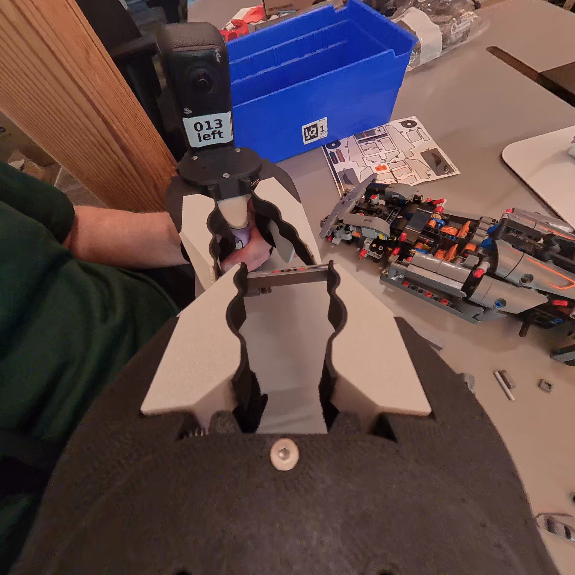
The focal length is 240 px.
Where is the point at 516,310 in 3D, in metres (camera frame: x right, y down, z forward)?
(0.191, 0.019, 0.201)

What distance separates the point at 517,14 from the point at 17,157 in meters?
2.91

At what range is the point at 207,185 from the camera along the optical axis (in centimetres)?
20.1

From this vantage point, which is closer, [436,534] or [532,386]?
[436,534]

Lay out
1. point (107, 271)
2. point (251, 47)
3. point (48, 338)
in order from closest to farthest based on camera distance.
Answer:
point (48, 338), point (107, 271), point (251, 47)

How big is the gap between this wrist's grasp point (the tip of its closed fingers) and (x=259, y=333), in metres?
0.14

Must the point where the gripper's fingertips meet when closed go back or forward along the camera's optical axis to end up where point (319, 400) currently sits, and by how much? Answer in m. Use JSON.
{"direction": "forward", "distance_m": 0.082}

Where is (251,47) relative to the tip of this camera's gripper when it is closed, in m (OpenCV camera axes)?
(-0.063, -0.403, 0.268)

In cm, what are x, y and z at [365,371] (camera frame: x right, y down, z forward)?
(2.3, 2.5, 7.1)

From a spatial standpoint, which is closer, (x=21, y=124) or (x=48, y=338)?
(x=48, y=338)

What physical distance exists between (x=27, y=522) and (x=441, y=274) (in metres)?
0.36

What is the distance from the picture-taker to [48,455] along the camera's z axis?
16.8 centimetres

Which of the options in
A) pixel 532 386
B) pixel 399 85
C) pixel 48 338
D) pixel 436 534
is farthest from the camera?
pixel 399 85

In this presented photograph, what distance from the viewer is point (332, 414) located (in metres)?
0.22

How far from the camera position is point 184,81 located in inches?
6.55

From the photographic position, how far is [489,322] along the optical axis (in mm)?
239

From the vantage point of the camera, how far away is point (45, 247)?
0.697 ft

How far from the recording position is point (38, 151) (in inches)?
75.43

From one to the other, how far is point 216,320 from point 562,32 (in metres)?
0.77

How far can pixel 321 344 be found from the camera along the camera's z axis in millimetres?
258

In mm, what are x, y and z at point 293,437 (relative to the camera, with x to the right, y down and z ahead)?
(1, 33, 52)

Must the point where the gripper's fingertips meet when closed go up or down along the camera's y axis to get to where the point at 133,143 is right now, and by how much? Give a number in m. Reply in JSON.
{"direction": "up", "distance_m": 0.300}

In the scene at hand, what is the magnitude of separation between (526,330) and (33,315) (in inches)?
16.17

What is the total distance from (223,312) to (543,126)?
0.51 m

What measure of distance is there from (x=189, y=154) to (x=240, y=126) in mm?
149

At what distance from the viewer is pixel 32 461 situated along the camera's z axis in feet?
0.53

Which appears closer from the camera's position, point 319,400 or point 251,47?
point 319,400
